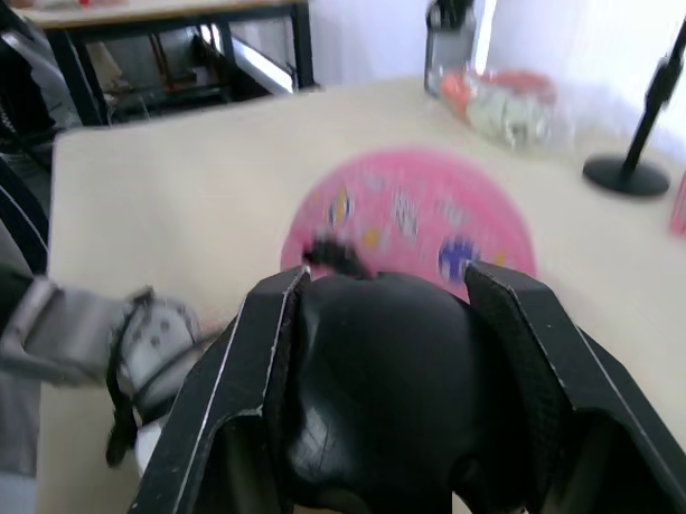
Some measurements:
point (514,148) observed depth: 0.650m
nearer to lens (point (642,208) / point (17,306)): point (17,306)
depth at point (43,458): 0.295m
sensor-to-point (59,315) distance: 0.281m
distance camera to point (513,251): 0.274m
